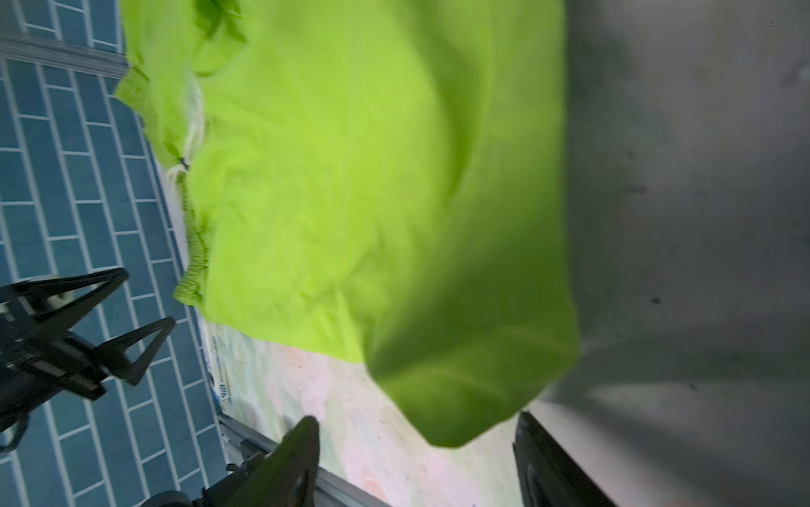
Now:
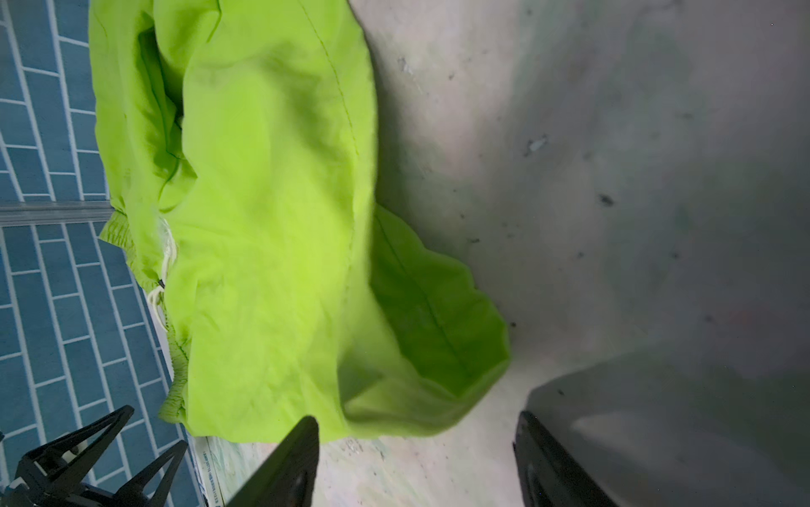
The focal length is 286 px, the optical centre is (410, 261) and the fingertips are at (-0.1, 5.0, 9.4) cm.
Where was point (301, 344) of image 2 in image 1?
[345, 262]
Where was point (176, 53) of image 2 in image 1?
out of view
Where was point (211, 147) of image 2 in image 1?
[281, 3]
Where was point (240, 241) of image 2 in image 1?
[287, 132]
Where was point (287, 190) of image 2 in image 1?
[368, 79]
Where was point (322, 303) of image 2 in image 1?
[379, 226]
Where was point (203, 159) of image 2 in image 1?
[268, 14]
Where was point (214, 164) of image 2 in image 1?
[281, 23]
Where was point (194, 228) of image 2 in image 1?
[232, 105]
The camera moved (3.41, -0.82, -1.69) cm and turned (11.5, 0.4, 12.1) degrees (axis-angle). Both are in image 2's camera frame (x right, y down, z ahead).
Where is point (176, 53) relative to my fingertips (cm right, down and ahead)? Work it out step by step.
Same point in image 1: out of view, so can't triangulate
Estimated depth ≈ 19.8 cm
Right of the camera ≈ -16.3 cm
Down from the camera ≈ -13.5 cm
From the fingertips = (right, down, depth) − fingertips = (-16.3, -13.5, 19.8) − (-0.1, 5.0, 9.4) = (-16.2, -18.5, 10.4) cm
Is that point where the fingertips would close? no
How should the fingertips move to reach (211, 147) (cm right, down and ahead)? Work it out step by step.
Same point in image 1: (281, 3)
Lens distortion: small
With the camera's turn undone = (281, 3) rotated by (-11.5, -0.4, -12.1) degrees = (256, 118)
Disparity in x = 256 − 211 = 45 px
Pixels from centre = 256 − 410 = -154 px
Depth = (focal length × move right − pixels from centre × move ahead) ÷ disparity = (286 × 3.41 − (-154) × (-1.69)) ÷ 45 = (975.26 − 260.26) ÷ 45 = 715 ÷ 45 = 15.9 cm
Right of the camera ≈ -11.1 cm
Down from the camera ≈ -6.0 cm
From the fingertips = (right, down, depth) − fingertips = (-11.1, -6.0, 15.9) − (-0.1, 5.0, 9.4) = (-11.0, -11.0, 6.5) cm
Is that point where the fingertips would close? no
